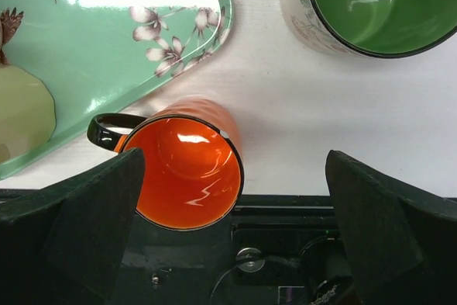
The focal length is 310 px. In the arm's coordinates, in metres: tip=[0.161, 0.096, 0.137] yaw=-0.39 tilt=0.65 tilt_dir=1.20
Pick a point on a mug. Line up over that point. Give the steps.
Mug: at (190, 142)
Where the gripper would land: (240, 105)
Gap right in the image ≈ -0.047 m
Gap up in the image ≈ -0.035 m
Image right, in the arm's axes = (cos(yaw), sin(yaw)) = (cos(-0.39), sin(-0.39)) = (0.925, -0.380)
Image up, in the arm's axes = (-sin(yaw), cos(yaw)) = (0.380, 0.925)
Move = gap right × image right + gap up × image up = -0.047 × (0.925, -0.380) + (-0.035) × (0.380, 0.925) = (-0.057, -0.015) m
New position = tip + move = (0.161, 0.096) + (-0.057, -0.015) = (0.104, 0.081) m
Length of the move = √((-0.057)² + (-0.015)²) = 0.059 m
Lined up before the move (within 0.02 m)? 0.059 ≥ 0.02, so no
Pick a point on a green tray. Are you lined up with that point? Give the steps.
Green tray: at (142, 12)
Where the gripper would land: (240, 105)
Gap right in the image ≈ -0.086 m
Gap up in the image ≈ 0.083 m
Image right, in the arm's axes = (cos(yaw), sin(yaw)) = (cos(-0.39), sin(-0.39)) = (0.925, -0.380)
Image up, in the arm's axes = (-sin(yaw), cos(yaw)) = (0.380, 0.925)
Move = gap right × image right + gap up × image up = -0.086 × (0.925, -0.380) + 0.083 × (0.380, 0.925) = (-0.048, 0.109) m
New position = tip + move = (0.161, 0.096) + (-0.048, 0.109) = (0.113, 0.205) m
Length of the move = √((-0.048)² + 0.109²) = 0.119 m
Lined up (within 0.02 m)? 0.119 ≥ 0.02, so no
